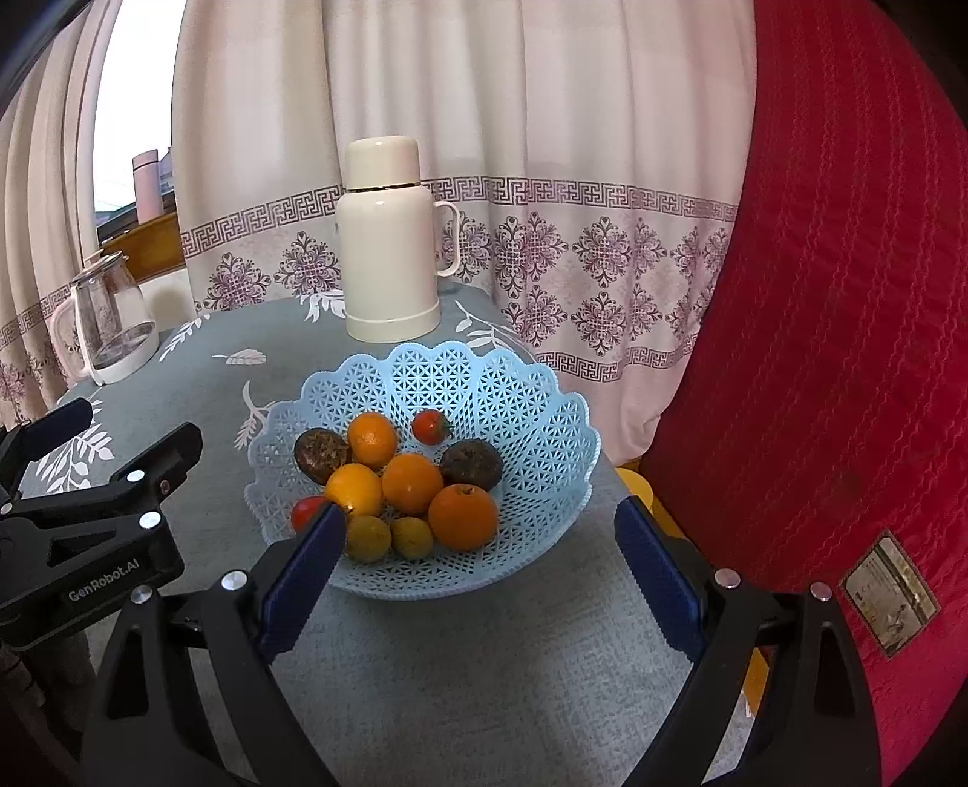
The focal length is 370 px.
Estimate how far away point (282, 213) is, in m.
0.533
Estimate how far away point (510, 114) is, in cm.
48.6
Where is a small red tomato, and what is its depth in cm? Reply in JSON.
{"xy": [431, 424], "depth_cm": 27.3}
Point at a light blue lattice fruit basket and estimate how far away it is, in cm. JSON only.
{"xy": [495, 397], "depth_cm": 29.2}
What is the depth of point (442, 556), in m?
0.199
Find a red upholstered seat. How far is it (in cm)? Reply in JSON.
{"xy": [794, 474], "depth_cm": 61.6}
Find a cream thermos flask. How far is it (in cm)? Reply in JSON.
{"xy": [385, 211], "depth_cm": 36.1}
